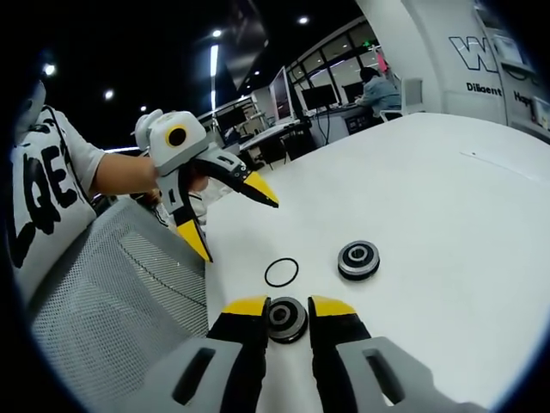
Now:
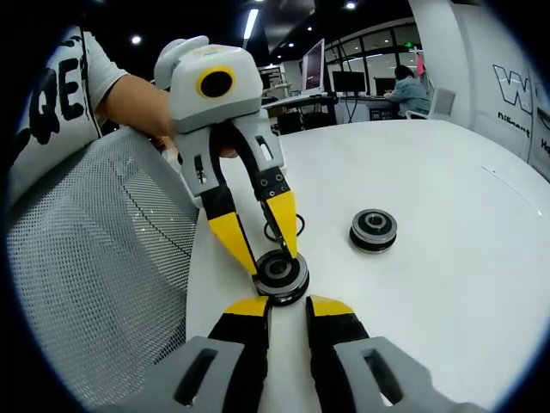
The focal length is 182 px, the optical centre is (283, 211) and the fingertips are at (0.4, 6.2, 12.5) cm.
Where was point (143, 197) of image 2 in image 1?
[152, 263]
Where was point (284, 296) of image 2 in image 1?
[287, 335]
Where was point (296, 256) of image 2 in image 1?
[293, 302]
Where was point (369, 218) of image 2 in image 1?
[352, 252]
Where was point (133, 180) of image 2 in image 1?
[139, 249]
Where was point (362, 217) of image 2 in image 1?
[345, 253]
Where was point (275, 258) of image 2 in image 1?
[277, 306]
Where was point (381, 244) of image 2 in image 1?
[368, 272]
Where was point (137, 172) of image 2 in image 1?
[141, 241]
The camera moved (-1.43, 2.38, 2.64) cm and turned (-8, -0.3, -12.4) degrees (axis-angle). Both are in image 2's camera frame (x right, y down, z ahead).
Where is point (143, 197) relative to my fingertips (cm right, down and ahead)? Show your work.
Same point in image 1: (152, 263)
Lens distortion: too large to triangulate
Depth ≈ 19.3 cm
Right of the camera ≈ -18.9 cm
Down from the camera ≈ -2.0 cm
From the fingertips = (right, down, depth) - fingertips = (-18.9, -2.0, 19.3) - (0.4, 6.2, 12.5) = (-19.3, -8.2, 6.8) cm
Would closing now pinch that exact spot? no
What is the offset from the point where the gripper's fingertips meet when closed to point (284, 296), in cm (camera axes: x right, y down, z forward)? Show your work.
Same point in image 1: (287, 335)
Lens distortion: too large to triangulate
Depth ≈ 11.6 cm
Right of the camera ≈ 0.1 cm
Down from the camera ≈ 5.8 cm
From the fingertips = (right, down, depth) - fingertips = (0.1, 5.8, 11.6) - (0.4, 6.2, 12.5) = (-0.3, -0.4, -0.9) cm
Would closing now pinch that exact spot? yes
